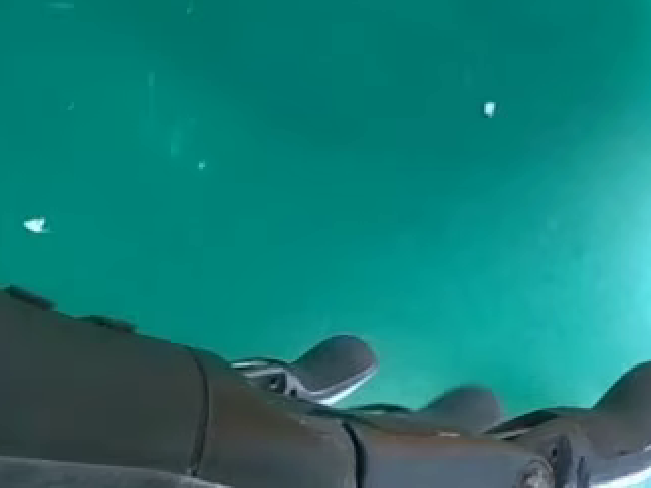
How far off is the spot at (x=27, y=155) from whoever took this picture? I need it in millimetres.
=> It's about 235 mm away.
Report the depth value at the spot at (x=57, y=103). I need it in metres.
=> Close to 0.229 m.
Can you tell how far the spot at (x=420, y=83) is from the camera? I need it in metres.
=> Around 0.253 m.
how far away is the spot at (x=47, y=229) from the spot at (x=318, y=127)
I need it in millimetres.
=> My estimate is 78 mm.
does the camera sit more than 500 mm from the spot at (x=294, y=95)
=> no
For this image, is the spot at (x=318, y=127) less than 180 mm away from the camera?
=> no
